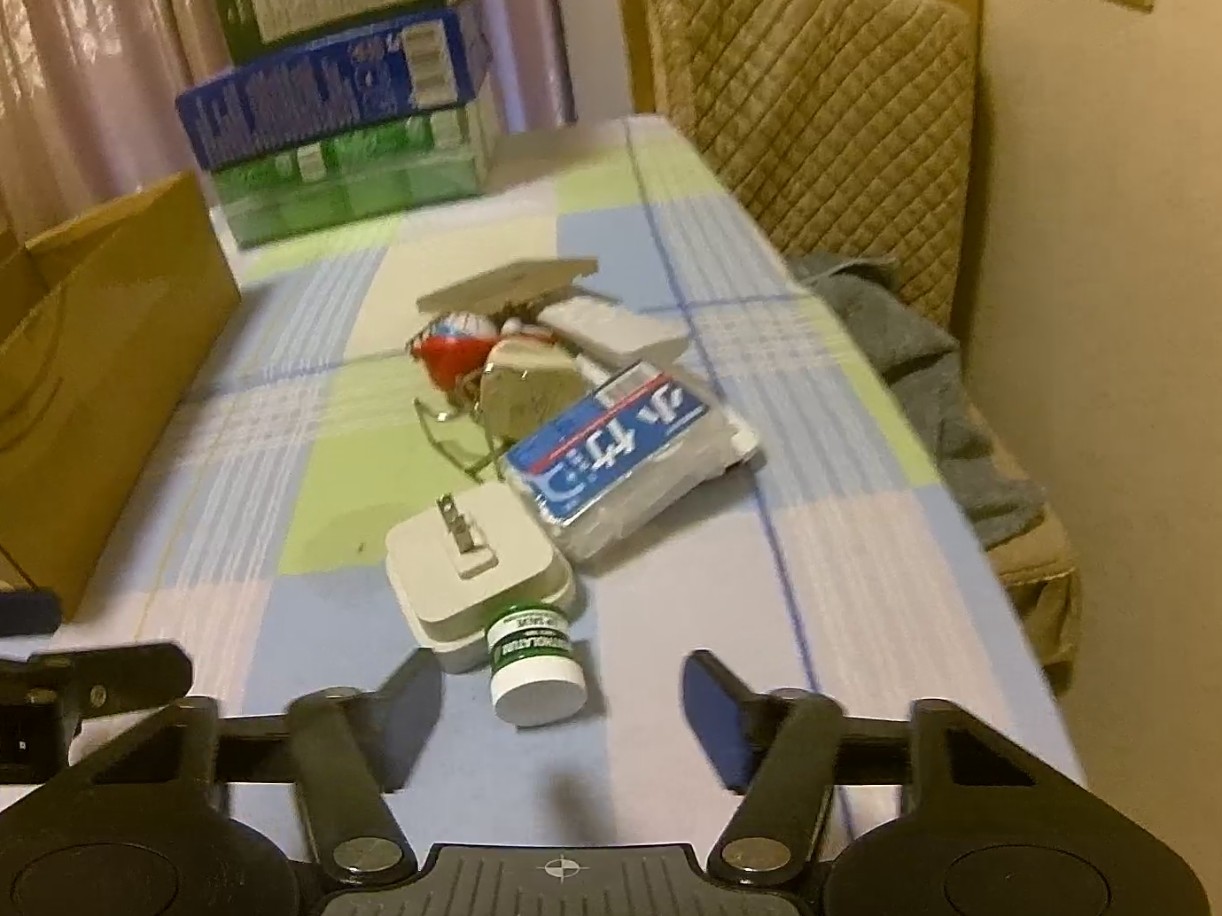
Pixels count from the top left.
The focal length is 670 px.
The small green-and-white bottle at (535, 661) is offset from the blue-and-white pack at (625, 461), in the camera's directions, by 1.3 inches to the left, 2.6 inches down and 1.7 inches back.
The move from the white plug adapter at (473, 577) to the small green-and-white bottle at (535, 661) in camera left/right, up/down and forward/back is 0.9 inches to the right, 0.9 inches down and 1.1 inches back.
